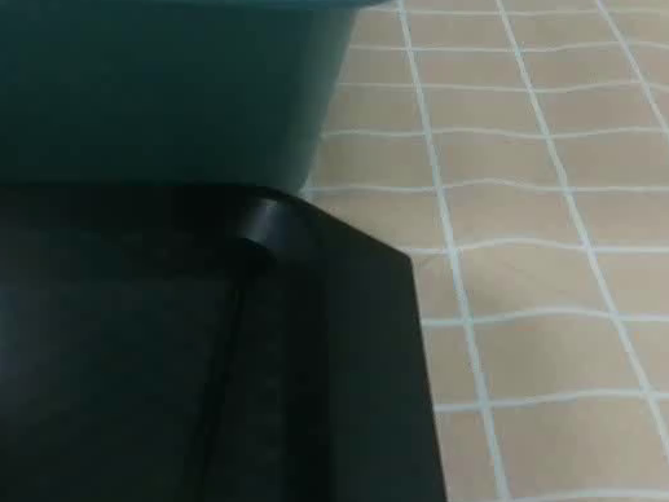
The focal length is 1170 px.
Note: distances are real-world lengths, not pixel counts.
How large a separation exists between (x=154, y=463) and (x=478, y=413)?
0.093 m

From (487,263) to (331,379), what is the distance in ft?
0.387

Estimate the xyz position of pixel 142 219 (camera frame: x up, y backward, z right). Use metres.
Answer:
(0.010, -0.404, -0.064)

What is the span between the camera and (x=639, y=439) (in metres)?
0.328

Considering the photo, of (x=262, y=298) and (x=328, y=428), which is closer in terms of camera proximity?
(x=328, y=428)

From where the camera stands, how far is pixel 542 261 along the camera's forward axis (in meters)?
0.401

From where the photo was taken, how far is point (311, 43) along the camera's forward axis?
37.9 cm

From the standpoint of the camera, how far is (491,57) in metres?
0.535

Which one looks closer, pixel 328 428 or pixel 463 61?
pixel 328 428

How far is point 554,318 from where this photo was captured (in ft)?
1.228

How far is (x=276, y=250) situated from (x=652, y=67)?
0.228 metres

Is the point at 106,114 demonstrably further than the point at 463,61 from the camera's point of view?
No

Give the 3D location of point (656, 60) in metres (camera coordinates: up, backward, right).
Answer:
(0.087, -0.536, 0.147)

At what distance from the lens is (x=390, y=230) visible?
0.417 metres

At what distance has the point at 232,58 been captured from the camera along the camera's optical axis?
0.380 metres

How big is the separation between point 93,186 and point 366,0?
4.48 inches

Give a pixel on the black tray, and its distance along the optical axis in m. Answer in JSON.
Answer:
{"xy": [361, 439], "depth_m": 0.282}

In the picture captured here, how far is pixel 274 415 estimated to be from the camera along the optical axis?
0.332 metres
